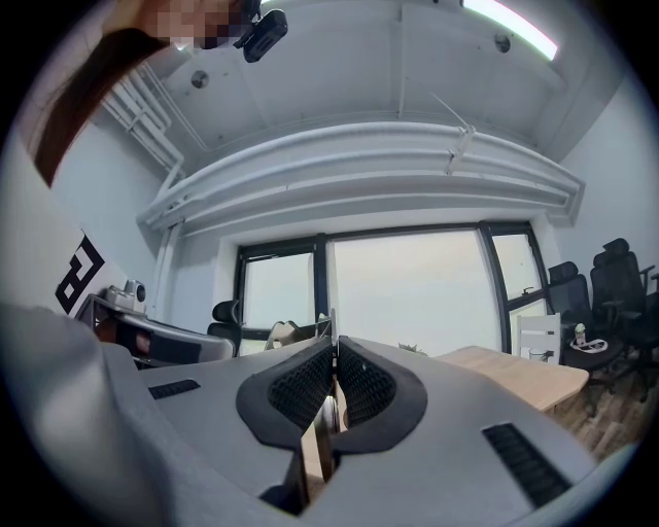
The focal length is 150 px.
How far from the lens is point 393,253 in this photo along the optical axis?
54.23 inches

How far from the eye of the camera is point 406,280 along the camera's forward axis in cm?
129.4

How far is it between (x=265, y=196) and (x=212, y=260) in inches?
31.11

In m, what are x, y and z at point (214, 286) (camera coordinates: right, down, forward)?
(-1.058, 0.224, 1.168)

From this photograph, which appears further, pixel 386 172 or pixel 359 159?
pixel 386 172

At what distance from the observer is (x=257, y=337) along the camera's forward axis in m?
1.268

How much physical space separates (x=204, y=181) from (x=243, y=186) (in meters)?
0.299

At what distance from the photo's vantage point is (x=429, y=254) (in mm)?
1317

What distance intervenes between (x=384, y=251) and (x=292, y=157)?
3.487 ft

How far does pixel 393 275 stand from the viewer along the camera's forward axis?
132.3 cm

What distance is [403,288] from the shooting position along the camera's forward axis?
4.197 feet

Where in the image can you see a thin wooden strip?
(321, 433)

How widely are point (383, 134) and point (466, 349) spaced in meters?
1.406

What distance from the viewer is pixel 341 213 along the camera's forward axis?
46.45 inches

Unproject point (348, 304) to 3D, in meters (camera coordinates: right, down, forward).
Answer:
(0.122, 0.372, 1.318)

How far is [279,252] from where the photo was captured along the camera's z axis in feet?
4.833

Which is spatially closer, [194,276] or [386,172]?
[386,172]

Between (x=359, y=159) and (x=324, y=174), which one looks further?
(x=324, y=174)
